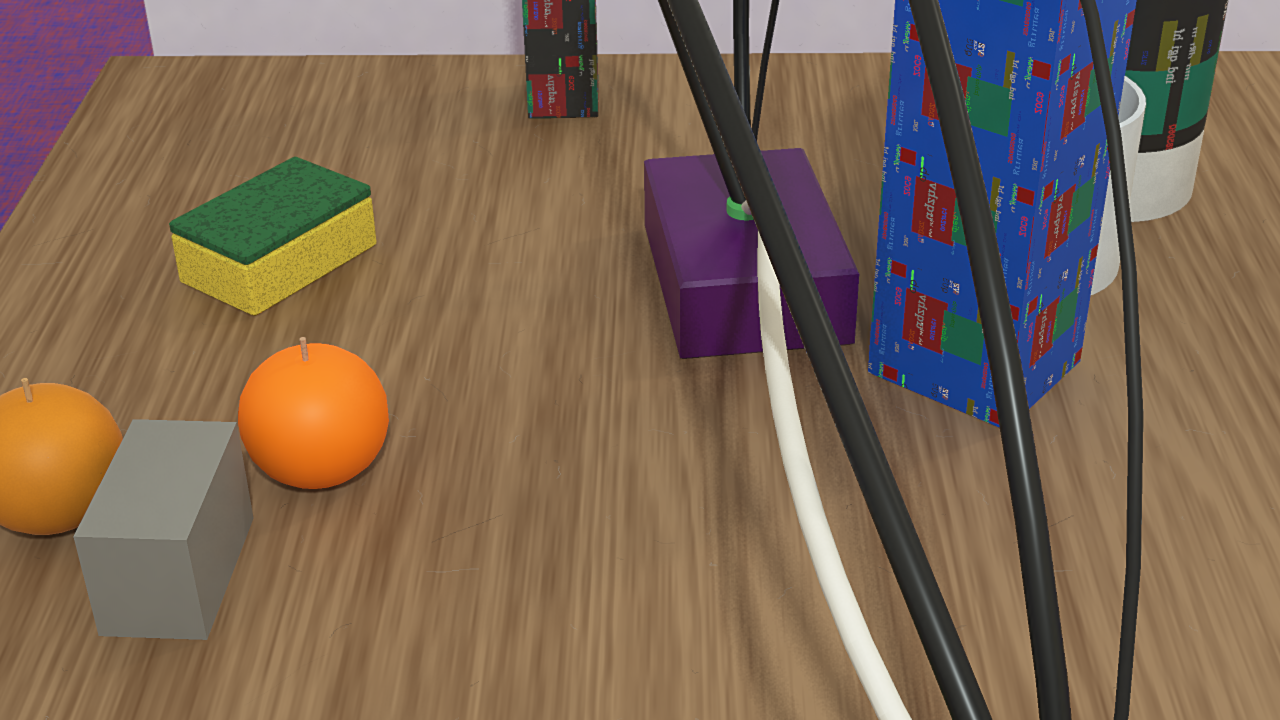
Measure how far the point at column 895, row 527 and the block at column 165, row 529 are from each other.
Answer:
I'd say 30.0 cm.
Measure how far the point at column 671, row 228 and the sponge at column 273, row 234 are from each other.
Answer:
I'd say 19.0 cm.
Measure how far the point at column 870, row 260 and the point at column 700, row 217 are from each other.
Answer:
I'd say 10.0 cm.
